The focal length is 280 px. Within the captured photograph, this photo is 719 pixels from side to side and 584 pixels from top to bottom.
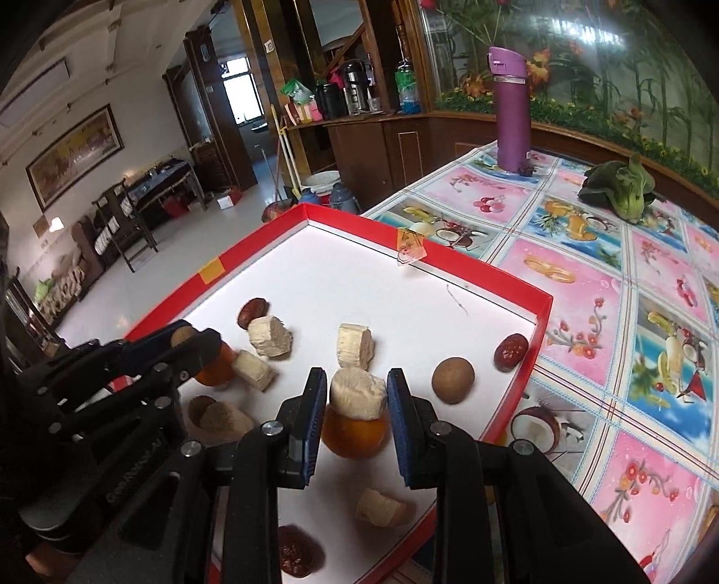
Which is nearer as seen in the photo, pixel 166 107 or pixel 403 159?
pixel 403 159

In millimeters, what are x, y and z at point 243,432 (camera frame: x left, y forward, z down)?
(61, 130, 69)

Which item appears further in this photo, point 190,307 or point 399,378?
point 190,307

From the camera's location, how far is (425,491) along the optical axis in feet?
0.364

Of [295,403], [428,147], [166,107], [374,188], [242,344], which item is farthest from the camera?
[166,107]

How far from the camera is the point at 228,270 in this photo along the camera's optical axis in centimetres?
25.1

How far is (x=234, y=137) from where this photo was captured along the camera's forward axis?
275.3 cm

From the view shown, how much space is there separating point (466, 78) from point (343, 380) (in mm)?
1450

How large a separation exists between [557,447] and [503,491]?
0.096 metres

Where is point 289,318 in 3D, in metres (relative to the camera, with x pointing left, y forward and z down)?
(0.051, 0.207, 0.011)

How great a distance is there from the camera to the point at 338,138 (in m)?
1.404

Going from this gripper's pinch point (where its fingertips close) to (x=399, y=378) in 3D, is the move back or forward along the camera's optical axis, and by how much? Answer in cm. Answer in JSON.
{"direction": "back", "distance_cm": 2.2}

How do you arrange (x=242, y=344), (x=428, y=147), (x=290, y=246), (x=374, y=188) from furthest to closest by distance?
(x=374, y=188), (x=428, y=147), (x=290, y=246), (x=242, y=344)

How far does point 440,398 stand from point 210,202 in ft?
12.910

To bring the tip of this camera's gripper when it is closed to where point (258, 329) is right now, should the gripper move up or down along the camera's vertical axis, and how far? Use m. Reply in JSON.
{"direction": "up", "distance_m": 0.020}

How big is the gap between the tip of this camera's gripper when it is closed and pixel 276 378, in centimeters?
6.8

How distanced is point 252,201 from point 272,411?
3.018 meters

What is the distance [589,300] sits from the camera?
171 mm

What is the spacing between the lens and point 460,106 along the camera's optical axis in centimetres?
100.9

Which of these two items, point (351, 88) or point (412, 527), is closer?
point (412, 527)

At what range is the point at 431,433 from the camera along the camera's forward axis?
74 millimetres

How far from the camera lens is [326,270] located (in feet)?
0.789

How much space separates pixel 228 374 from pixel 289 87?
1.899m

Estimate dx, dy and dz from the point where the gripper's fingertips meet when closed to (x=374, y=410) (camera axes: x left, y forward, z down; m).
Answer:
(-0.007, -0.014, 0.010)

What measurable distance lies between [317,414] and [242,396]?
0.322ft

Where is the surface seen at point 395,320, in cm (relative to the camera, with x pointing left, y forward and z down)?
(-2.7, 19.1, 1.2)

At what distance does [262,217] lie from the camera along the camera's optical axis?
220.2cm
